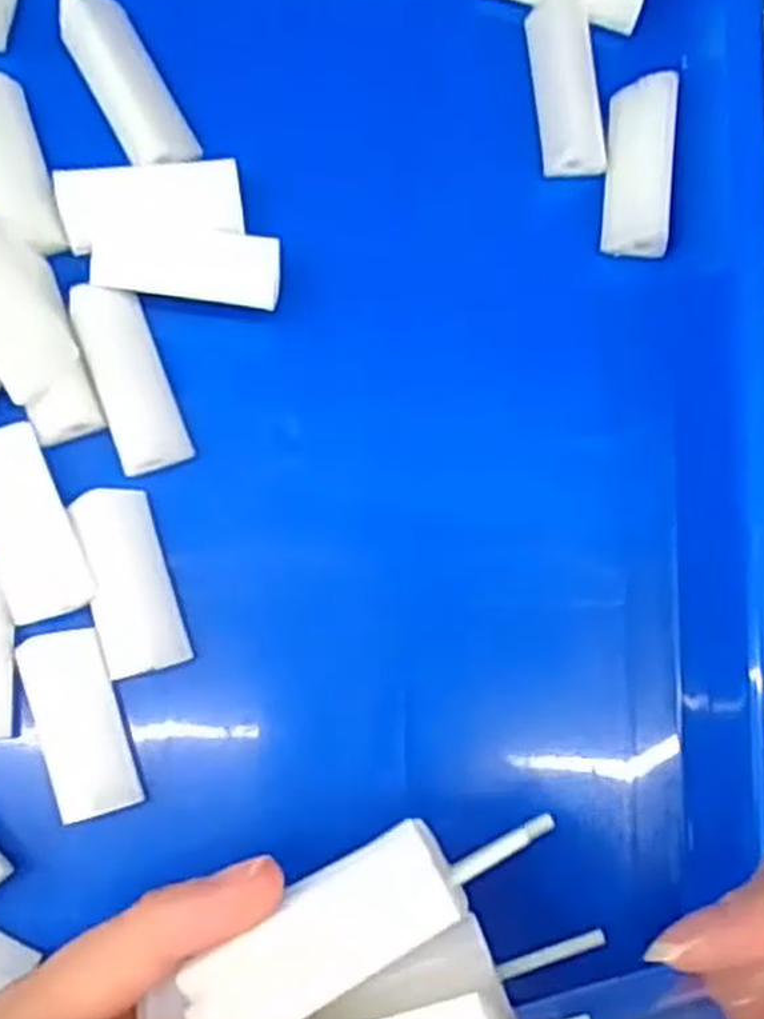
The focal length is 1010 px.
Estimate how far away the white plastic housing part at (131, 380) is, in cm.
25.7
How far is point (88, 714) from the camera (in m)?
0.247
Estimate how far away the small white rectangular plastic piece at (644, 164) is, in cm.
28.0
